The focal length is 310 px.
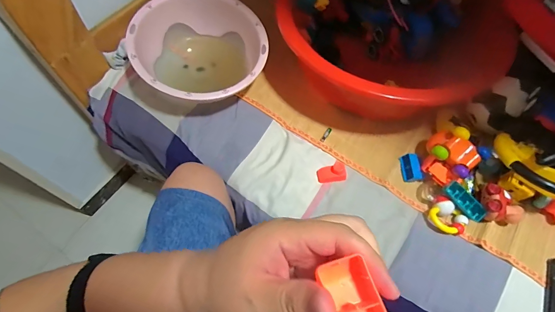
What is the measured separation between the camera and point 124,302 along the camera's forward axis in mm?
290

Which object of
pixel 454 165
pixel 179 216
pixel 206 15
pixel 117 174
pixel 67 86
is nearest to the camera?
pixel 179 216

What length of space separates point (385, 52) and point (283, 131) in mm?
363

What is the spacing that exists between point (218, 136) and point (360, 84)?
1.138ft

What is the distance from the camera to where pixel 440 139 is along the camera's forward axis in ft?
2.148

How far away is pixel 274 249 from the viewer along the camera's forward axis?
20.9 cm

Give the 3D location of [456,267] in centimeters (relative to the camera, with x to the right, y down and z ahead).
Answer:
(34.6, 21.5, 59.6)

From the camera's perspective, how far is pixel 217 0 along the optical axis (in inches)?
30.58

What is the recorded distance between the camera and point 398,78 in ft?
2.724

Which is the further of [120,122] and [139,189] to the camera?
[139,189]

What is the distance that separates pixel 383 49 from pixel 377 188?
0.396m

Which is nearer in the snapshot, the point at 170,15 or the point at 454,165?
the point at 454,165

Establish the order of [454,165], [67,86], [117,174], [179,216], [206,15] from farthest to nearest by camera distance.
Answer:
1. [117,174]
2. [206,15]
3. [67,86]
4. [454,165]
5. [179,216]

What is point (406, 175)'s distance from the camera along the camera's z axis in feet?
2.207

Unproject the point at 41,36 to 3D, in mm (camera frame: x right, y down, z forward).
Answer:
(-443, -224, 578)

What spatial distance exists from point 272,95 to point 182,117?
8.91 inches

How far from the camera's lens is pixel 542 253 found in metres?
0.591

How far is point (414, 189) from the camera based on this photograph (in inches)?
26.94

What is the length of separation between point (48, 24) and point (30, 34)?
4.5cm

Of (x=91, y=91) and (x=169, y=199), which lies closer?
(x=169, y=199)

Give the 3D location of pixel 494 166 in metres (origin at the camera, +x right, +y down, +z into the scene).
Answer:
(0.475, 0.022, 0.673)

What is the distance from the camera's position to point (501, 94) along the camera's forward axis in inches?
26.25

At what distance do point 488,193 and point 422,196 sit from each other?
0.121 metres
